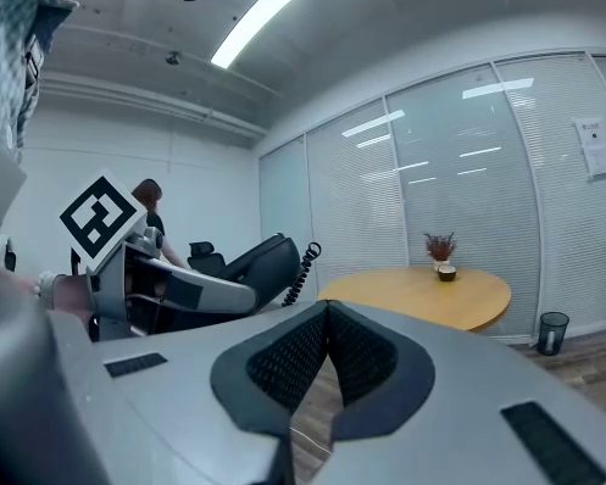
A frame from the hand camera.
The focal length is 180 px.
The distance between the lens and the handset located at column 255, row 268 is 194 mm.
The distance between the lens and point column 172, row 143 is 2016 mm.
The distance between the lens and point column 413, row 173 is 1250 mm.
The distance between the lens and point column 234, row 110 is 2396 mm.
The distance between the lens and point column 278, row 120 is 2317 mm.
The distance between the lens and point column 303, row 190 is 2118 mm.
